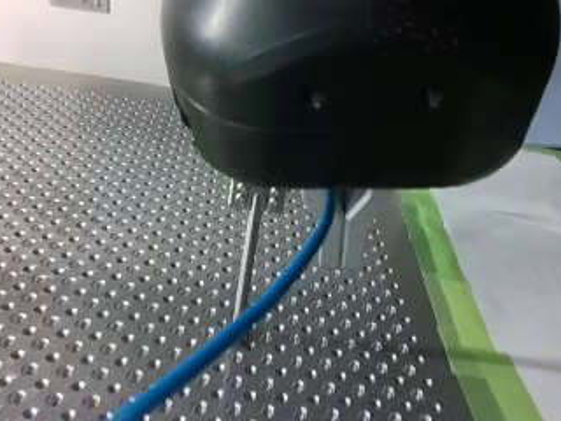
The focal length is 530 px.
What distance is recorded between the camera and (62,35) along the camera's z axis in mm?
1136

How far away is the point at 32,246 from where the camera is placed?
41.2cm

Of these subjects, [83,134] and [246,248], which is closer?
[246,248]

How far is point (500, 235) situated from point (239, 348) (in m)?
0.330

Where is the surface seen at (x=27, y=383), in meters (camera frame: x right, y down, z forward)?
(-0.145, 0.099, 0.309)

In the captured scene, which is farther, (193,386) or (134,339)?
(134,339)

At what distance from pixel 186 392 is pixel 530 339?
0.881 ft

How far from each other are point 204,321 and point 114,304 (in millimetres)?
63

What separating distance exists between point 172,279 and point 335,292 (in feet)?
0.416

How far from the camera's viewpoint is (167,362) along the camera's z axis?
0.335 metres

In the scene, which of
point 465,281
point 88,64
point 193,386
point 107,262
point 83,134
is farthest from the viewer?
point 88,64

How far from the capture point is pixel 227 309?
0.384m

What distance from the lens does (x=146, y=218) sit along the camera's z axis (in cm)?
46.6

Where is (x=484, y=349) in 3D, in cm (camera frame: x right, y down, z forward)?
(15.2, 10.4, 38.9)

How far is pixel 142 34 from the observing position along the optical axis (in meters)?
1.138

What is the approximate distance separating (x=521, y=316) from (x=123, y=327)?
314 mm

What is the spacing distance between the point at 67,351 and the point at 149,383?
5.7 centimetres

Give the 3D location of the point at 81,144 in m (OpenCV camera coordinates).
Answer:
(-0.205, -0.067, 0.562)

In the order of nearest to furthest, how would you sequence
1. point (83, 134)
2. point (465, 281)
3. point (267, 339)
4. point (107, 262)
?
point (267, 339)
point (107, 262)
point (465, 281)
point (83, 134)

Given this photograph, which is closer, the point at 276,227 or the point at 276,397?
the point at 276,397

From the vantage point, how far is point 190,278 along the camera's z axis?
41.2 cm

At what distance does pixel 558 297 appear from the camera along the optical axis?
0.471 meters

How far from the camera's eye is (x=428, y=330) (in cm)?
39.9
